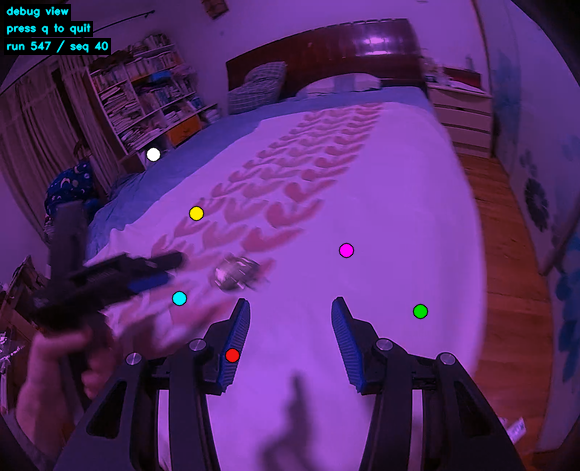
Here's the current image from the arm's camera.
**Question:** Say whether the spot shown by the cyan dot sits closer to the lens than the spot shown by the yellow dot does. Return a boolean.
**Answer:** True

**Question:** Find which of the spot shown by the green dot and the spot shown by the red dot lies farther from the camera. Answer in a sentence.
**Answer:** I'd go with the spot shown by the green dot.

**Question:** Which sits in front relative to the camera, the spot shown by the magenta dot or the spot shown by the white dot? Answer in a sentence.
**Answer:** The spot shown by the magenta dot is closer to the camera.

